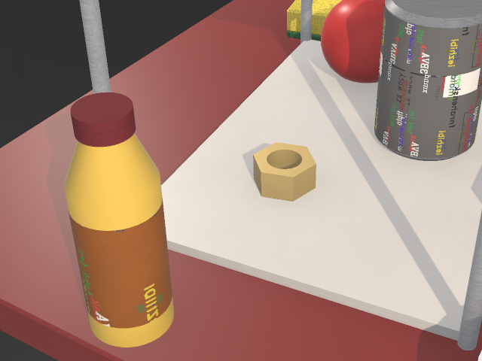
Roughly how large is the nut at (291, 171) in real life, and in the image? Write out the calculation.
True span ≈ 4.2 cm
Edge pixels: (254, 171), (315, 171)
Span in the image = 315 - 254 = 61 px
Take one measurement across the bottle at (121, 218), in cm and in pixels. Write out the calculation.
True span ≈ 4.7 cm
Edge pixels: (71, 227), (163, 211)
Span in the image = √((163 - 71)² + (227 - 211)²) = 93 px
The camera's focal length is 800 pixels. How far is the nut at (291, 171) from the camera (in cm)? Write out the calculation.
Depth = focal length · true span / span in the image = 800 · 4.2 / 61 = 55.1 cm
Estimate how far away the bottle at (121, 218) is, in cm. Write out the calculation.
Depth = focal length · true span / span in the image = 800 · 4.7 / 93 = 40.4 cm
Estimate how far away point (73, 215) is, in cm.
40.5
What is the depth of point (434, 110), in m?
0.55
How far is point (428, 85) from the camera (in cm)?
53.8
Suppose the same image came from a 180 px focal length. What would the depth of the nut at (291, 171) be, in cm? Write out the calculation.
Depth = focal length · true span / span in the image = 180 · 4.2 / 61 = 12.4 cm
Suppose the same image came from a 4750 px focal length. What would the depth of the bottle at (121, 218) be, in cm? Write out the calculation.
Depth = focal length · true span / span in the image = 4750 · 4.7 / 93 = 240.1 cm
